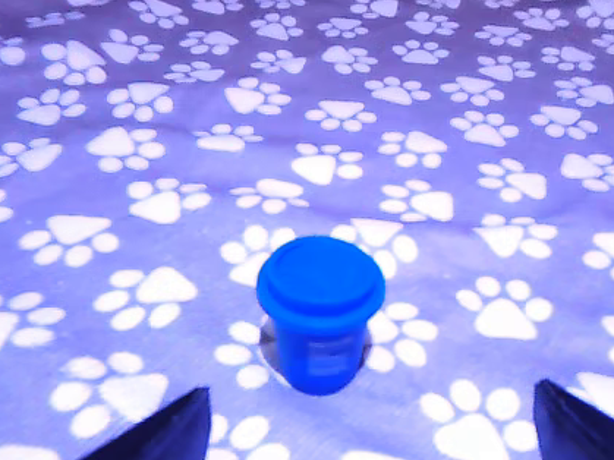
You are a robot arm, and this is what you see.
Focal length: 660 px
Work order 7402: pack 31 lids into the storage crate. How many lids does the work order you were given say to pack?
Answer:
31 lids
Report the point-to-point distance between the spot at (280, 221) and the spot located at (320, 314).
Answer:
It's about 9.1 cm.
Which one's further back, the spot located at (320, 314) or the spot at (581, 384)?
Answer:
The spot at (581, 384) is the more distant one.
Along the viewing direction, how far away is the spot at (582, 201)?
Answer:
Around 28.0 cm.
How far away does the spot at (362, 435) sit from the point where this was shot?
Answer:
Estimated at 18.8 cm.
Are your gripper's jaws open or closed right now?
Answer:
They are open.
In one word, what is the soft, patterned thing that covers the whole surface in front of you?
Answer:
Cloth
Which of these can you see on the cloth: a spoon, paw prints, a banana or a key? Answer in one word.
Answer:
Paw prints
